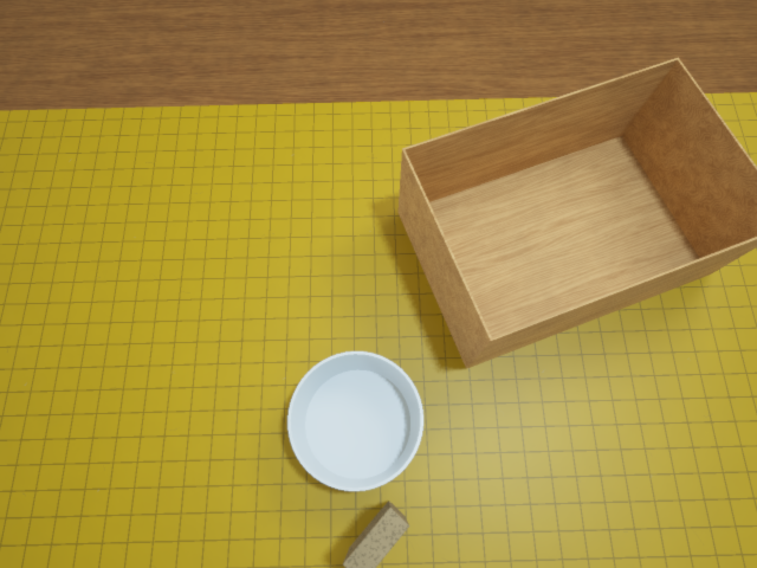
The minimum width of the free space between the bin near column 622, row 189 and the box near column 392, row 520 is 0.181 meters.
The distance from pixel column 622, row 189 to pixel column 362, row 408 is 0.471 meters.
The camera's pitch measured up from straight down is 19 degrees.
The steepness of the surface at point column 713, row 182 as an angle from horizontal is 90 degrees.
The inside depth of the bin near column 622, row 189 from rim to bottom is 0.151 meters.
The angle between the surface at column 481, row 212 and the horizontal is 0 degrees.
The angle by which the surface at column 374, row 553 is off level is 0 degrees.
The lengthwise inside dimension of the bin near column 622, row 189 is 0.349 meters.
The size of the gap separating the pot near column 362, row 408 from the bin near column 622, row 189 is 0.076 meters.
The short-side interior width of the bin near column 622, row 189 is 0.229 meters.
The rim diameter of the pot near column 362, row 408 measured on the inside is 0.142 meters.
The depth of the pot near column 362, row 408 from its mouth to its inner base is 0.060 meters.
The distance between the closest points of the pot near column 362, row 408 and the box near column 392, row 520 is 0.020 meters.
